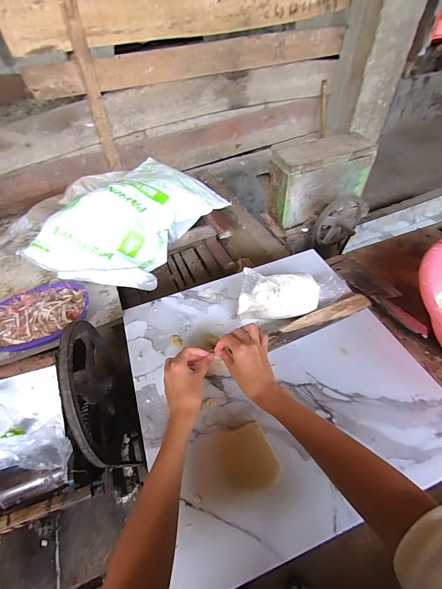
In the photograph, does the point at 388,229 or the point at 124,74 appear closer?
the point at 124,74

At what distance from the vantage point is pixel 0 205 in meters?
1.236

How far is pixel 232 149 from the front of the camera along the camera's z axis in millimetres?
1608

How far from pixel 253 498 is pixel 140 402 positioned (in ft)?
0.775

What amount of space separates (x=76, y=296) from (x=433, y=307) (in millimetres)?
899

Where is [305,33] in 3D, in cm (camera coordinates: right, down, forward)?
(40.8, -126.3, 135.6)

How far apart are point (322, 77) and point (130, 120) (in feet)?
3.611

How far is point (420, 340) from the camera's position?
1.760 ft

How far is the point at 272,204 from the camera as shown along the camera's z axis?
1.063 m

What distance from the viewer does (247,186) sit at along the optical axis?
1717mm

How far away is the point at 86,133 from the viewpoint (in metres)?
1.241

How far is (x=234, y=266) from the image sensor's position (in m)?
1.155

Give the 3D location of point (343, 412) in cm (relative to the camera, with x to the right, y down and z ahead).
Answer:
(20.2, 19.4, 46.0)

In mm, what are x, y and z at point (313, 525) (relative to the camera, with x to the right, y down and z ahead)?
(124, 309, 375)

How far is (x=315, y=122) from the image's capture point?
5.623ft

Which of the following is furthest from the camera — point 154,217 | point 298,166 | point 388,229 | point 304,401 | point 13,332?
point 388,229

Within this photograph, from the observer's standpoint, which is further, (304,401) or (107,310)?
(107,310)

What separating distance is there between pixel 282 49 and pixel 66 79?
3.294ft

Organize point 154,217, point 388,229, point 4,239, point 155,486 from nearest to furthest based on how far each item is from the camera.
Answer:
point 155,486
point 154,217
point 4,239
point 388,229

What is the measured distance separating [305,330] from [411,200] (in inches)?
75.08

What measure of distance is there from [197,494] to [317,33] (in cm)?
193.7

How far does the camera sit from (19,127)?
43.76 inches

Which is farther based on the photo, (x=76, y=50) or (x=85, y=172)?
(x=85, y=172)
